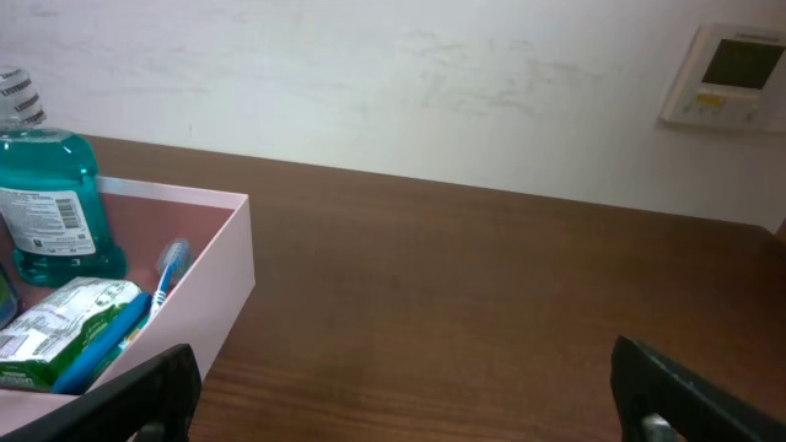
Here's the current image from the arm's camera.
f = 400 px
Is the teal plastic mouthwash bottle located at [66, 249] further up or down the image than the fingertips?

up

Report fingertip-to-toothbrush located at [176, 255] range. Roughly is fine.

11 inches

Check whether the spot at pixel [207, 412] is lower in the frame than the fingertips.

yes

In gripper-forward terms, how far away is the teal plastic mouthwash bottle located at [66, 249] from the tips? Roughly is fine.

8 inches

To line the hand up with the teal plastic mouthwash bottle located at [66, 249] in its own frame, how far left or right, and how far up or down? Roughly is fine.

10 inches to the left, 3 inches down

